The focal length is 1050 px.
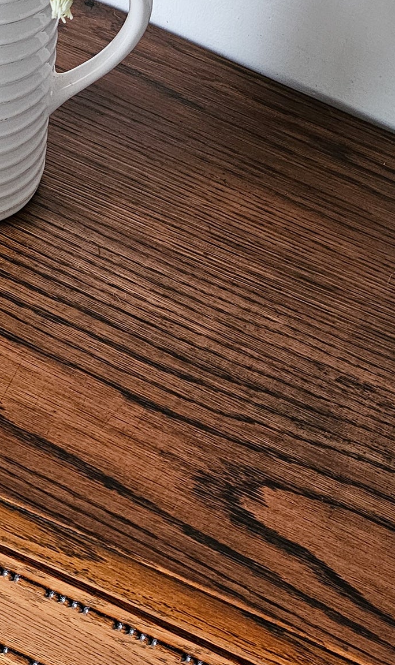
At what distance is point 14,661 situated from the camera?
768 mm

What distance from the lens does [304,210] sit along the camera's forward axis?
0.83 metres

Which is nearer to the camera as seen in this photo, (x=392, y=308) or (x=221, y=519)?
(x=221, y=519)

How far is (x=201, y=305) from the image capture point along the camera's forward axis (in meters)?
0.74

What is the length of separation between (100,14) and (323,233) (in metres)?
0.30

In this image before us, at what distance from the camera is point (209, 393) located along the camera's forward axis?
2.26 ft

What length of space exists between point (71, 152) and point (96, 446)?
28 centimetres

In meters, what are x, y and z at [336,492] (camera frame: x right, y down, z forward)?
(0.09, 0.10, 0.65)

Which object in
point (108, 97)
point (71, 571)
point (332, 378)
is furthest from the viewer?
point (108, 97)

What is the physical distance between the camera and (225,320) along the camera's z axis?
738mm

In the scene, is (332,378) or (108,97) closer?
(332,378)

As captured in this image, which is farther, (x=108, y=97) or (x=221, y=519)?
(x=108, y=97)

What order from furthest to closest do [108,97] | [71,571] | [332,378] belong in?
1. [108,97]
2. [332,378]
3. [71,571]

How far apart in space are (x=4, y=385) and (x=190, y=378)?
0.39ft

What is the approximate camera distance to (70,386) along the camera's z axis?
67 cm

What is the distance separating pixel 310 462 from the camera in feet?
2.17

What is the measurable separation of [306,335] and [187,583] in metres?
0.22

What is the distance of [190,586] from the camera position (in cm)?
59

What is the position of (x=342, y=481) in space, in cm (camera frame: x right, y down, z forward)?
(9, 9, 66)

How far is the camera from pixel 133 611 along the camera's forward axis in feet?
2.09

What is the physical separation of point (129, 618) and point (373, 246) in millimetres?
349

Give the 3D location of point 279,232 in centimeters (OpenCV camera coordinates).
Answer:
(6, -8, 81)

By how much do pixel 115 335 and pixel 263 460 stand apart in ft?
0.44
